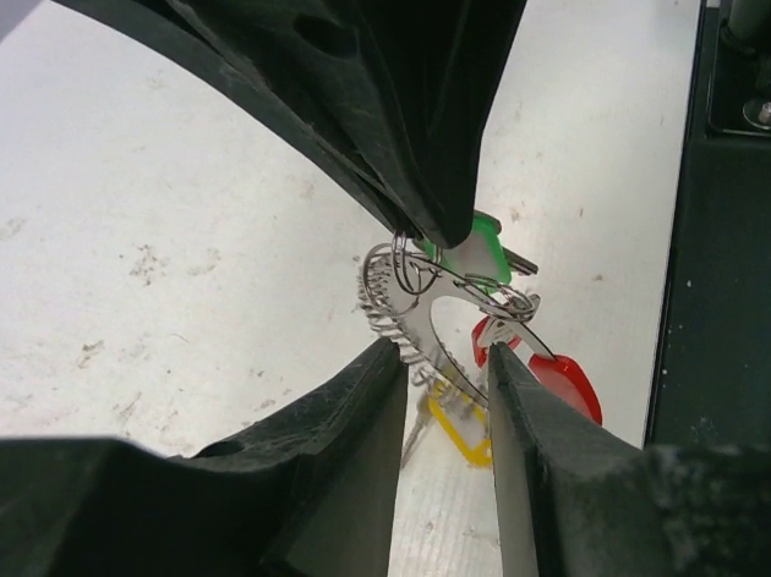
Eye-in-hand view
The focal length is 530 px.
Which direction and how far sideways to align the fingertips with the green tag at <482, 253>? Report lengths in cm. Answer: 1 cm to the right to line up with the green tag at <482, 253>.
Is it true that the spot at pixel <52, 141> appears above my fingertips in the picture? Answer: Yes.
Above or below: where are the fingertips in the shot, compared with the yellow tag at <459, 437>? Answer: The fingertips appear above the yellow tag at <459, 437> in the shot.
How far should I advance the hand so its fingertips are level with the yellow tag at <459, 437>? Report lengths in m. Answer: 0.04 m forward.
